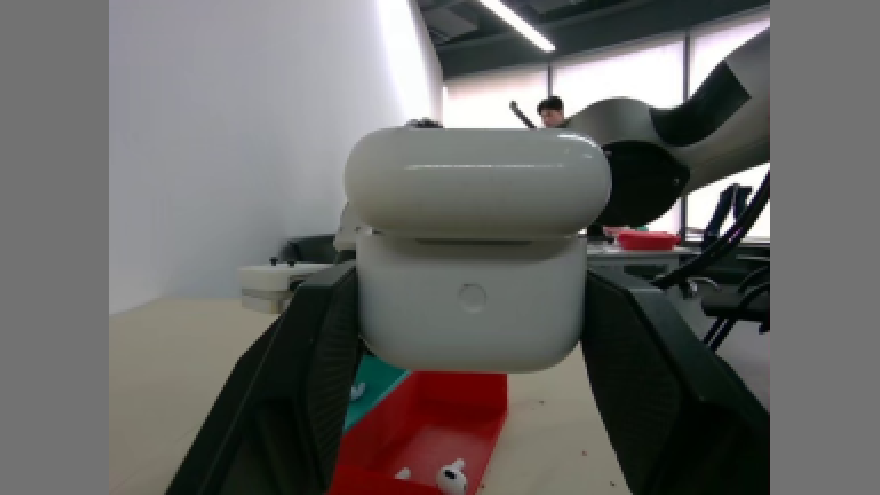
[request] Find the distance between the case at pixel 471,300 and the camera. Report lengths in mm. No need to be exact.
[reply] ~87 mm
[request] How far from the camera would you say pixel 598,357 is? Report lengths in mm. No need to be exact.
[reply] ~85 mm
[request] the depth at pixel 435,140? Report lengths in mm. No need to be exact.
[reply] ~78 mm
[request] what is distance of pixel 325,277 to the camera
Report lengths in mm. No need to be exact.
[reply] ~84 mm
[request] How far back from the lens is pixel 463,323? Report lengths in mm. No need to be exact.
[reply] ~86 mm
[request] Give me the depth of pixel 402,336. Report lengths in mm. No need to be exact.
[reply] ~88 mm
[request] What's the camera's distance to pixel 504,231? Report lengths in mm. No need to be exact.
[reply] ~80 mm
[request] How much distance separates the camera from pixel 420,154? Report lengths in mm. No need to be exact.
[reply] ~77 mm
